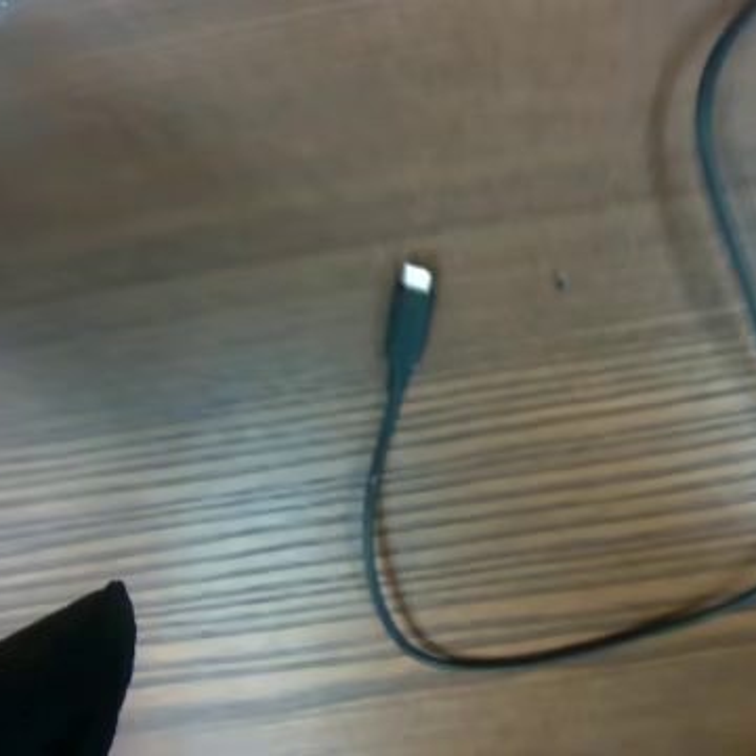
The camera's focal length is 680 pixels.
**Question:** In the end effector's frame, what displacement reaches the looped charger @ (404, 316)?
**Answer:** 2 cm to the left; 0 cm up; 12 cm forward

